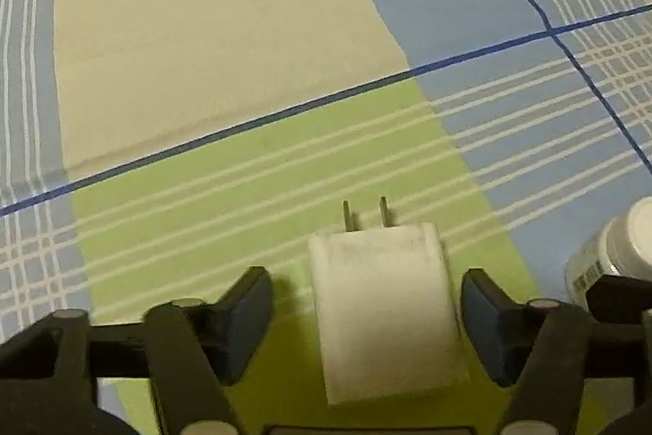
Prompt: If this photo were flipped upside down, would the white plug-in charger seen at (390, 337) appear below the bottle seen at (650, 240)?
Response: no

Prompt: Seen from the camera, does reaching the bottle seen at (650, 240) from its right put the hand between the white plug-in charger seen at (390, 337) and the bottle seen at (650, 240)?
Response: no

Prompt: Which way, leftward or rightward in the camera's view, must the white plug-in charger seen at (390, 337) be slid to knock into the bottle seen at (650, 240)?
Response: rightward

